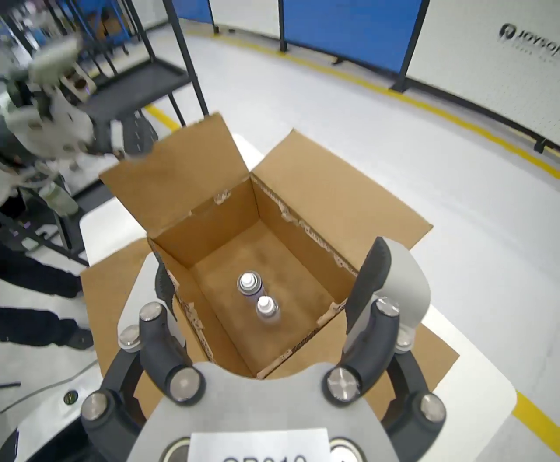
* **distant one of the spot at pixel <435, 282>, the spot at pixel <225, 4>:** the spot at pixel <225, 4>
* **closest to lens, the spot at pixel <486, 437> or the spot at pixel <46, 194>:** the spot at pixel <486, 437>
* **3D dist the spot at pixel <435, 282> to the spot at pixel <225, 4>:** 136.4 inches
